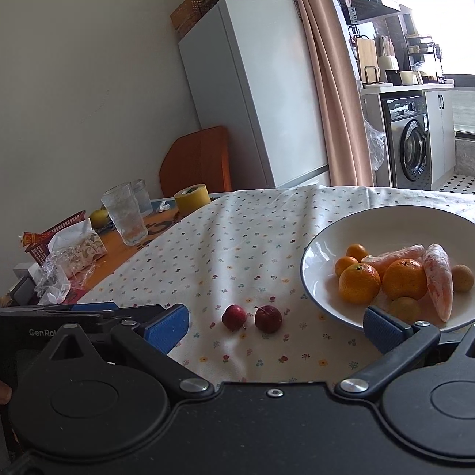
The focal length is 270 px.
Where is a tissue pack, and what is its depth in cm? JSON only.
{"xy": [81, 248], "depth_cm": 48.3}
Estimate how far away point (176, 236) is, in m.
0.486
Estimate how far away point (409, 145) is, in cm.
158.9
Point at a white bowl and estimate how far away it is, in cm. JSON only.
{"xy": [394, 223], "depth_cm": 31.2}
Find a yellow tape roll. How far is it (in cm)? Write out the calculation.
Position in the image: (192, 198)
Opposite edges: (177, 206), (207, 191)
Apparent size = sqrt((207 - 177)^2 + (206 - 191)^2) = 34 px
Physical size ≈ 7.7 cm
Depth = focal length * physical size / apparent size = 270 * 7.7 / 34 = 61.1 cm
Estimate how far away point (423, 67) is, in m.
1.947
